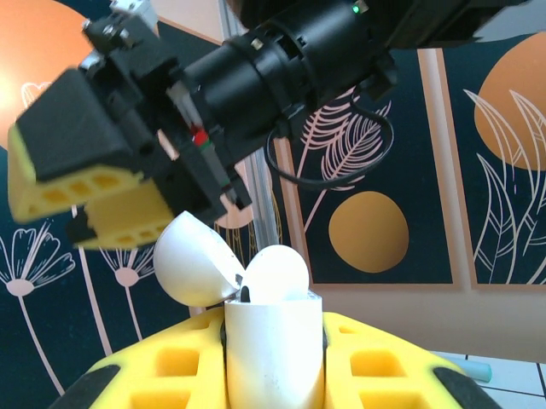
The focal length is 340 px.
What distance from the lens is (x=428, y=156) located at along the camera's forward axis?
65.6cm

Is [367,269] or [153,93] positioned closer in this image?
[153,93]

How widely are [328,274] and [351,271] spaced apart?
5.9 cm

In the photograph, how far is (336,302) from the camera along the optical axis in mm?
797

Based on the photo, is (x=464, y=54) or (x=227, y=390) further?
(x=464, y=54)

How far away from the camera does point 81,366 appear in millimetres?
474

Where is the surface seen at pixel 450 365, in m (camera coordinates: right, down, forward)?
(0.033, 0.030, 0.063)

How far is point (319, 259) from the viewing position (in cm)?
81.1

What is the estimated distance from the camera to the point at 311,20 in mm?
167

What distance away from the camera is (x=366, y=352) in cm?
6.9

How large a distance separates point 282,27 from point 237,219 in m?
0.65

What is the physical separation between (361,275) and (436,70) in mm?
445

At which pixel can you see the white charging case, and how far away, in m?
(273, 358), 0.063 m

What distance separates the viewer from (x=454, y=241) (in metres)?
0.65

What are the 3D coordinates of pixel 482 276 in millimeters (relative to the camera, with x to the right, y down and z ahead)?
(397, 132, 628)

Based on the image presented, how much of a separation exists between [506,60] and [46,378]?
854 millimetres

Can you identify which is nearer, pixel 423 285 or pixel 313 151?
pixel 423 285

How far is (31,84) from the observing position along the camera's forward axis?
46.4 cm
